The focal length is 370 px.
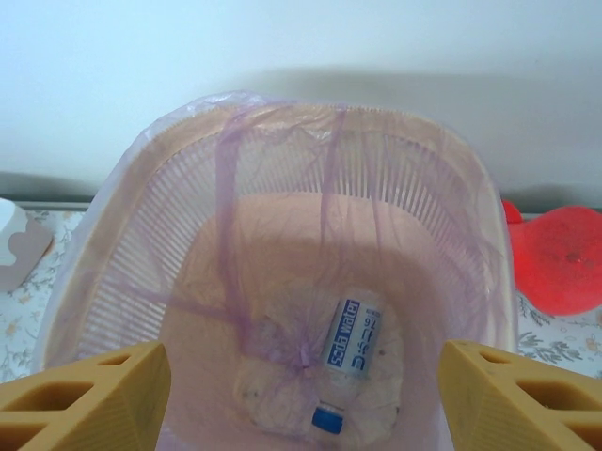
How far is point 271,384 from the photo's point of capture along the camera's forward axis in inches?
17.84

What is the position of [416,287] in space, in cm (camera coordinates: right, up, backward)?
(11.9, -6.6, -38.4)

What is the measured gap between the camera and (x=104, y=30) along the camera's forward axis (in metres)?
0.388

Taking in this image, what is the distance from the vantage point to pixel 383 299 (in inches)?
17.45

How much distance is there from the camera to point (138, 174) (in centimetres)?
26.4

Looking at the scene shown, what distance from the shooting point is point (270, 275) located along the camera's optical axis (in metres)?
0.482

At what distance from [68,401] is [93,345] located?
18.2cm

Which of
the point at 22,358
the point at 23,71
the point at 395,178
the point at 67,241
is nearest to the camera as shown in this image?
the point at 395,178

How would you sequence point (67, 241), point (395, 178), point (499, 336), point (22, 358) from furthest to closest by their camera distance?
point (67, 241), point (22, 358), point (395, 178), point (499, 336)

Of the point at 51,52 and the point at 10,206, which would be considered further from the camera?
the point at 10,206

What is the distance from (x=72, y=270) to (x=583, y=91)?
0.485 meters

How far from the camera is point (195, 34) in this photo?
0.378 m

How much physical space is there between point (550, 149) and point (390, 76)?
0.763 feet

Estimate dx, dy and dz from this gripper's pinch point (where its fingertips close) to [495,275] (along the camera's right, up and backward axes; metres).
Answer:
(0.102, 0.007, -0.103)

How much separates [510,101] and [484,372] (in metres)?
0.412

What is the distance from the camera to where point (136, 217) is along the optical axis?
26.7 cm

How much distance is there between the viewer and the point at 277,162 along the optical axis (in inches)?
12.47

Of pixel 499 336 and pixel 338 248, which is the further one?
pixel 338 248

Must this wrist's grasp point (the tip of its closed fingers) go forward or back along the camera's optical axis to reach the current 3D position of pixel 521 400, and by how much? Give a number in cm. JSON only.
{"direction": "back", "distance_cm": 3.1}

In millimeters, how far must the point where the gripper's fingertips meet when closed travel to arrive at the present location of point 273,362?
397

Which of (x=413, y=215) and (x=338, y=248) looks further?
(x=338, y=248)

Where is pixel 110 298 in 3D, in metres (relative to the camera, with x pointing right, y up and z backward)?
(-0.127, -0.049, -0.245)

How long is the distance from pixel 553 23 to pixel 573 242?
0.225m

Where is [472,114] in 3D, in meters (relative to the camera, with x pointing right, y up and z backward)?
(0.196, 0.127, -0.422)

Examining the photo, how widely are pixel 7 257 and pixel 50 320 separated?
1.508ft

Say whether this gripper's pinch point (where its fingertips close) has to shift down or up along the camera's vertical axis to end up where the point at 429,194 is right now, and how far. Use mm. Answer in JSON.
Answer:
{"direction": "up", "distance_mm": 58}

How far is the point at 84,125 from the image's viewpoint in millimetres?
531
